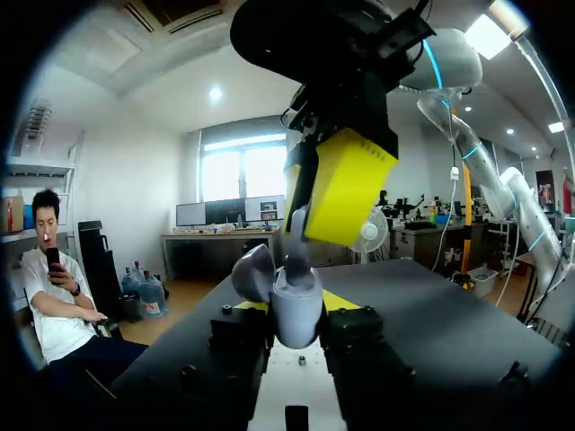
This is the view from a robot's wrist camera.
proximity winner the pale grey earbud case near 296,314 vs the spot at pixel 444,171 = The pale grey earbud case near 296,314.
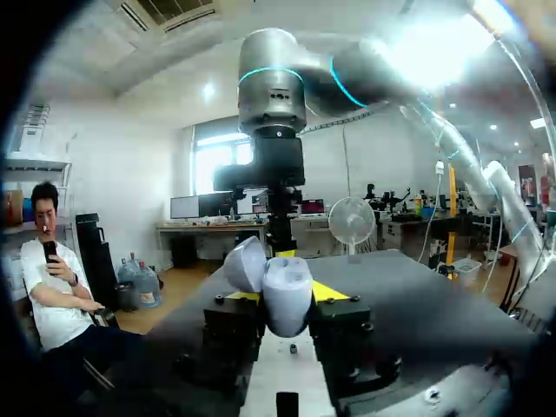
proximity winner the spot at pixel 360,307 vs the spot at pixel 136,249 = The spot at pixel 360,307.
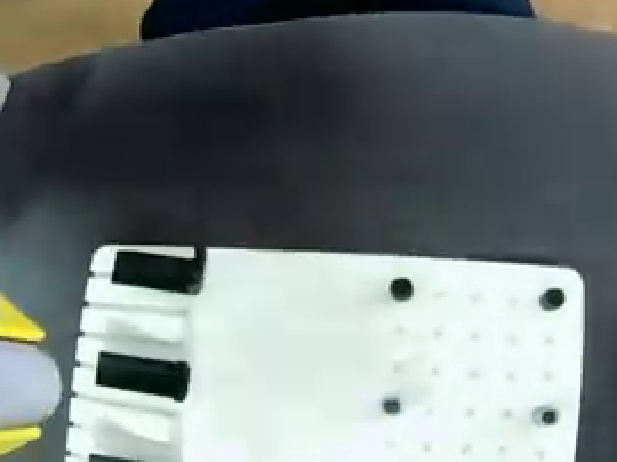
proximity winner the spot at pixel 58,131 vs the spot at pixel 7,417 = The spot at pixel 7,417.
